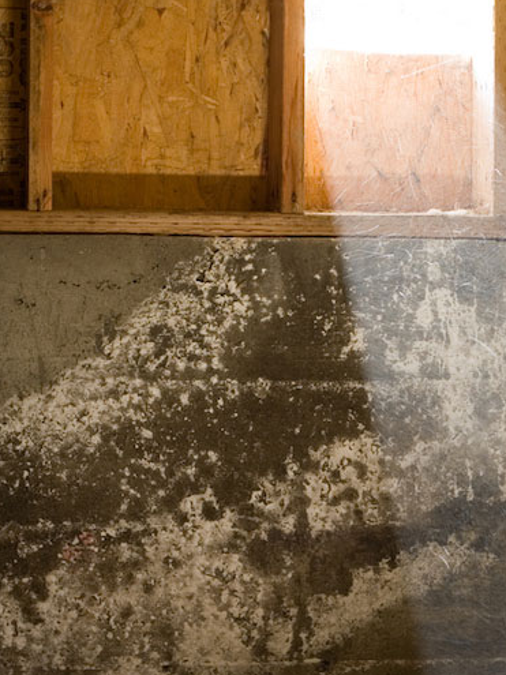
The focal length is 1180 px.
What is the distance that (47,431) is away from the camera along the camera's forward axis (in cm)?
320

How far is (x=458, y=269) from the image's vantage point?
329 cm

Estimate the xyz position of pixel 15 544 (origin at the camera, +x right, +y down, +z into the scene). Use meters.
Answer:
(-0.61, 0.53, 3.21)

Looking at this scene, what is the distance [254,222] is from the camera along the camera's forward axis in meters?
3.18

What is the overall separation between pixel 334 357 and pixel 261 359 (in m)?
0.20

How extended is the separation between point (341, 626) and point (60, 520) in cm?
82

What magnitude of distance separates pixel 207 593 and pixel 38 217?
110 centimetres

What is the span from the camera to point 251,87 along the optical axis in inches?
129

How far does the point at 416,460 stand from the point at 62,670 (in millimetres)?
1090

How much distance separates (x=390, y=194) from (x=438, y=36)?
49cm

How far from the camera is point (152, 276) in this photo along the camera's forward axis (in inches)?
125

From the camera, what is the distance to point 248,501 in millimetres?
3266

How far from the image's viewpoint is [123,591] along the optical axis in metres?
3.25

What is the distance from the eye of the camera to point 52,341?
318 centimetres

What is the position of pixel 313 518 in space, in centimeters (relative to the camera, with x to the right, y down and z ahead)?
(17, 49, 329)

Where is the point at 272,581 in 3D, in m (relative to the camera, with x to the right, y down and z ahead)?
(0.06, 0.66, 3.29)

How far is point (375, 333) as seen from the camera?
10.7ft

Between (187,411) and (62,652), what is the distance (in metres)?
0.70
